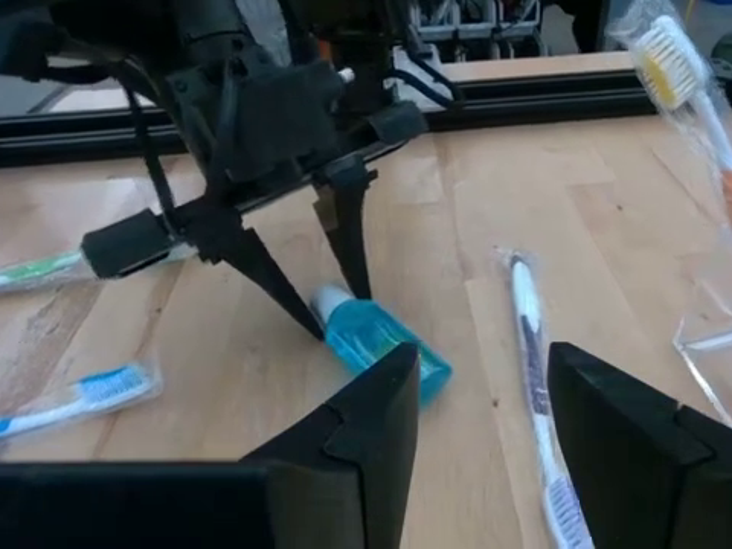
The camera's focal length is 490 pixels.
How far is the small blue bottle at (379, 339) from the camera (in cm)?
25.6
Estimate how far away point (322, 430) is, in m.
0.07
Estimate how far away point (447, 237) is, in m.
0.34
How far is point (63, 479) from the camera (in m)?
0.04
